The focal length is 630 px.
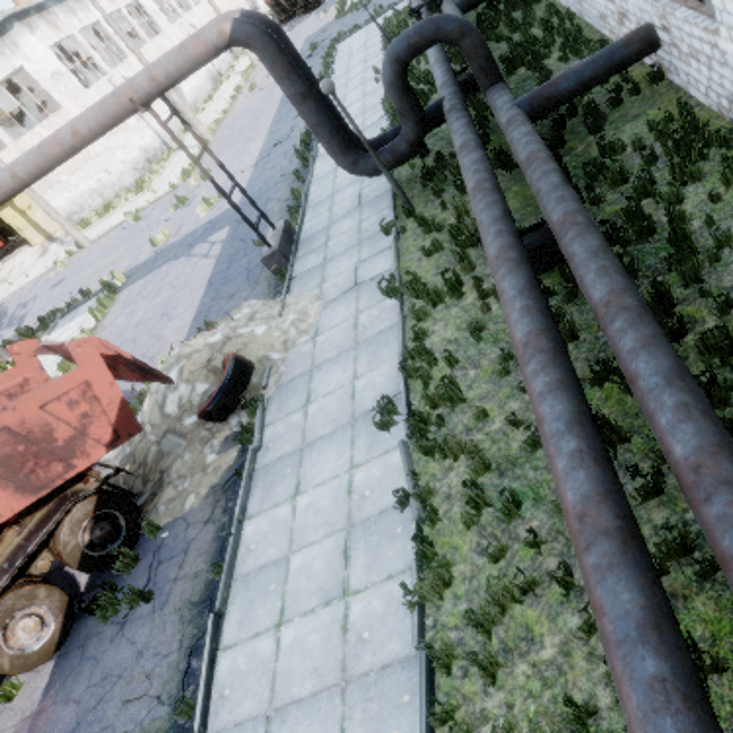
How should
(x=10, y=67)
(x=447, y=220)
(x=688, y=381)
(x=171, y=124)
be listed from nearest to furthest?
(x=688, y=381)
(x=447, y=220)
(x=10, y=67)
(x=171, y=124)

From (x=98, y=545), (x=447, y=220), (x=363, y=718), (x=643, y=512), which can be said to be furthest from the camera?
(x=447, y=220)

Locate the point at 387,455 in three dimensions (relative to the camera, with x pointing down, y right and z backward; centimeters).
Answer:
(126, 36, -928)

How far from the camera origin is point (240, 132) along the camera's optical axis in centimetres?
3295

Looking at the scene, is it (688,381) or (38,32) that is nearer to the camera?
(688,381)

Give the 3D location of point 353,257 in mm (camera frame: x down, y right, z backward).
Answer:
(-2560, -221, -14512)

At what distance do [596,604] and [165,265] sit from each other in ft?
68.7

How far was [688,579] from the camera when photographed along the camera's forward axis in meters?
5.62

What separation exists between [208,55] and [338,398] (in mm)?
7908

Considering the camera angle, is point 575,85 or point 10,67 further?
point 10,67

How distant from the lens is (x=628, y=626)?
4454mm

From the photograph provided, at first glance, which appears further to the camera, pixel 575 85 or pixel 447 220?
pixel 447 220

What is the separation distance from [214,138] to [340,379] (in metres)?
28.9

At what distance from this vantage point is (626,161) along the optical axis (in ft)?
34.8

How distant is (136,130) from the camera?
125ft

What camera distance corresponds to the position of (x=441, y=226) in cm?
1284

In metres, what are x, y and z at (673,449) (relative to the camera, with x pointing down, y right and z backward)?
(0.71, 2.65, -5.16)

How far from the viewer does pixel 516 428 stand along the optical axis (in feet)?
26.2

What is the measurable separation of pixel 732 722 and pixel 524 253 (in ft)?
19.0

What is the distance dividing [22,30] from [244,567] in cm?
3459

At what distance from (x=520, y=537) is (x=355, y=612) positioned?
2.21 meters

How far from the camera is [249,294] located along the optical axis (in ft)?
54.5

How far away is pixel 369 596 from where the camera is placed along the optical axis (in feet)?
25.6
